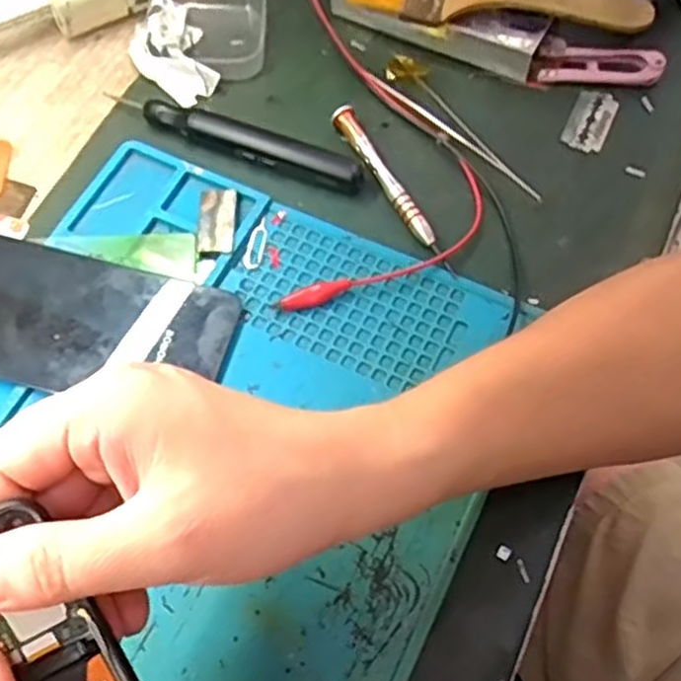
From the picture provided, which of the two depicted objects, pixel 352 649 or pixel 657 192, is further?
pixel 657 192

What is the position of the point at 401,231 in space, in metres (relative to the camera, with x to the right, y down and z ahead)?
(0.031, -0.055, 0.382)

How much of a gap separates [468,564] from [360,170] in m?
0.210

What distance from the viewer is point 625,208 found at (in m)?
0.395

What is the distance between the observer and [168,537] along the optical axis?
0.635ft

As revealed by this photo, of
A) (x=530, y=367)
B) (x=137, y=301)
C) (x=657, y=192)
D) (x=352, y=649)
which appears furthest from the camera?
(x=657, y=192)

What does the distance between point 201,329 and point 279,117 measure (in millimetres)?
138

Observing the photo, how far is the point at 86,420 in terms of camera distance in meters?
0.207

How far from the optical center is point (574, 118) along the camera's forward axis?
0.421m

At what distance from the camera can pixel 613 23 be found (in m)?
0.408

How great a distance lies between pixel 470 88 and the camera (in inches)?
16.78

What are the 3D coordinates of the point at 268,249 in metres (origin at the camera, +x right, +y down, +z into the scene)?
(-0.036, -0.046, 0.378)

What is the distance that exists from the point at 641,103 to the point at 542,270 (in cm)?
12.9

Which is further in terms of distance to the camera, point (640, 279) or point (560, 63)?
point (560, 63)

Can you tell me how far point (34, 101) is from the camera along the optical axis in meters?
0.434

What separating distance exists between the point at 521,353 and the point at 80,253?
0.228m

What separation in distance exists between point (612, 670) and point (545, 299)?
32.1cm

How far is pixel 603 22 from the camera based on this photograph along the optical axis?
40.9 cm

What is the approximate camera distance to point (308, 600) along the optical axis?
0.297m

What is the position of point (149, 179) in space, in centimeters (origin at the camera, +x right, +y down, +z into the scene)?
(-10.1, -8.4, 39.7)

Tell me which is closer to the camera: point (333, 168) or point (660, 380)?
point (660, 380)

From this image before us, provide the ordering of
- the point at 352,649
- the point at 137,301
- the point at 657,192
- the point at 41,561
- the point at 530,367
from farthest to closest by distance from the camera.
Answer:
the point at 657,192, the point at 137,301, the point at 352,649, the point at 530,367, the point at 41,561

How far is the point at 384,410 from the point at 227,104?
0.255 meters
